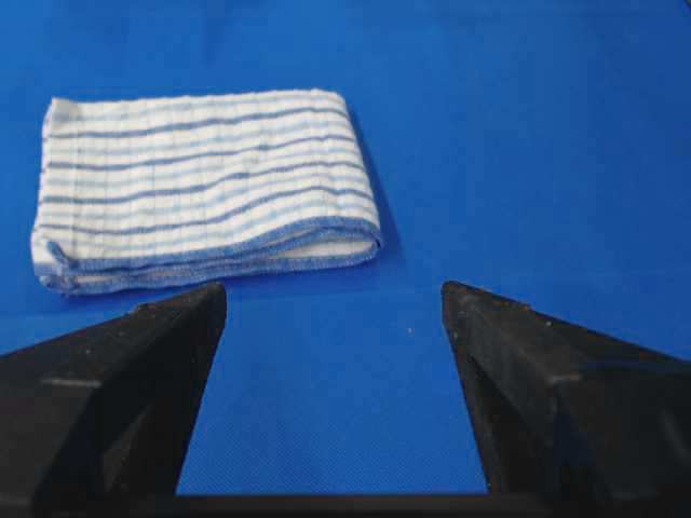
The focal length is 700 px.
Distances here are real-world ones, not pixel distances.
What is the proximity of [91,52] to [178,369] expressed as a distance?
424mm

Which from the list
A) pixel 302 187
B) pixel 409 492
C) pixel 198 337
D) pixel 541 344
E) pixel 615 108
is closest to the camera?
pixel 541 344

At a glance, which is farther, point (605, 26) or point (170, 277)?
point (605, 26)

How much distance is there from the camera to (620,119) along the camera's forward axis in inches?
18.18

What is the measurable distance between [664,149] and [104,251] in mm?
341

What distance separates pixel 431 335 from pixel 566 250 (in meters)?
0.097

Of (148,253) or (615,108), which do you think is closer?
(148,253)

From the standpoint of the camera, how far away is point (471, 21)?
0.544 meters

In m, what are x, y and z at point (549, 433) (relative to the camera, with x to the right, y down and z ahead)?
(0.031, 0.024, 0.103)

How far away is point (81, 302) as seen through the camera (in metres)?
0.343

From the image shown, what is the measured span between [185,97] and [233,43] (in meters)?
0.099

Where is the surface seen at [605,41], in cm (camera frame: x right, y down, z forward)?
(19.9, -17.2, 52.9)

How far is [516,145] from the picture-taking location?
1.440 feet

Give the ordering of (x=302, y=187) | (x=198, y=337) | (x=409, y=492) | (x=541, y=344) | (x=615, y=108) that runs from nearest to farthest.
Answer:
1. (x=541, y=344)
2. (x=198, y=337)
3. (x=409, y=492)
4. (x=302, y=187)
5. (x=615, y=108)

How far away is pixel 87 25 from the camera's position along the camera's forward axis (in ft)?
1.685

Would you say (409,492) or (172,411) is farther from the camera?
(409,492)

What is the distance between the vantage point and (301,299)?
13.70 inches

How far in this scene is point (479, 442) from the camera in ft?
0.445

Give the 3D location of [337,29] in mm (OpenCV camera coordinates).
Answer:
(-3, -180, 527)

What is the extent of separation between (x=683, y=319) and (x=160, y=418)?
0.991 ft

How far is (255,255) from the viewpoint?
0.352m

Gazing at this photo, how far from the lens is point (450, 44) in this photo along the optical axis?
519 millimetres

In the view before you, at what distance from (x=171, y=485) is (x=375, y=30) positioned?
460mm
